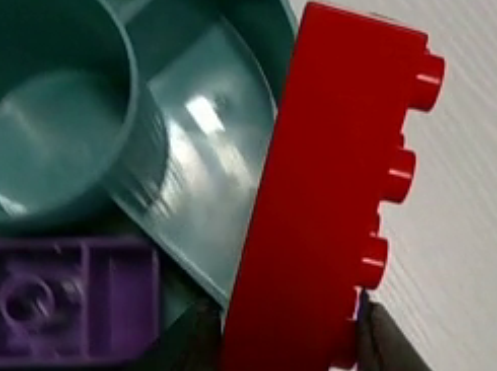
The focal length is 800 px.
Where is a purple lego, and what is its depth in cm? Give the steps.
Position in the image: (9, 303)
Edge pixels: (40, 240), (40, 365)
Apparent size = 365 - 240 = 125 px
Actual size: about 3.2 cm
Distance = focal length * actual size / apparent size = 800 * 3.2 / 125 = 20.5 cm
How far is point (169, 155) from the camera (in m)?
0.279
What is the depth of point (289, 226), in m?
0.128
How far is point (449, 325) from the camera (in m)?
0.307
